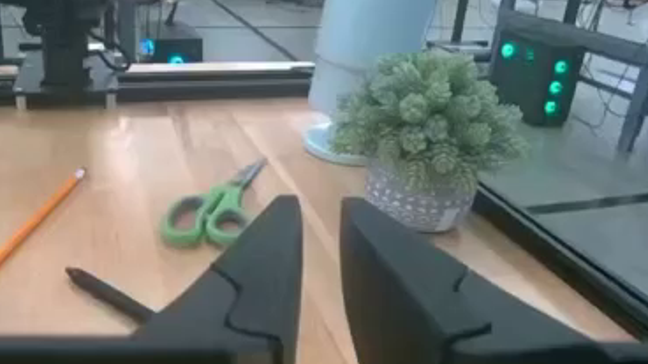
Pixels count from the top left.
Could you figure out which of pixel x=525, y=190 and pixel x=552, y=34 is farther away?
Pixel x=552, y=34

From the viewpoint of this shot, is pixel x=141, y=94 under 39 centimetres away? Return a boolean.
False

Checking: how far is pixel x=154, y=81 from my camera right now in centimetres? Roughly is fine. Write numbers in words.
Seventy-five centimetres

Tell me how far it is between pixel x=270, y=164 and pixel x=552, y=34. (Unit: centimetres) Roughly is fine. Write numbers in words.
Three hundred twenty-seven centimetres

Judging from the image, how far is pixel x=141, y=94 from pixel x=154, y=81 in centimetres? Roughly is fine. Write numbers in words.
Four centimetres

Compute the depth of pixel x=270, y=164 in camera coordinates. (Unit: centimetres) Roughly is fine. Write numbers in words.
Fifty-eight centimetres

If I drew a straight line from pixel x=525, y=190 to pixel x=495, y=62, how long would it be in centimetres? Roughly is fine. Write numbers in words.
One hundred forty-three centimetres

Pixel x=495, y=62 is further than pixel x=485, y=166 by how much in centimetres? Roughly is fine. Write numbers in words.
Three hundred twenty-two centimetres

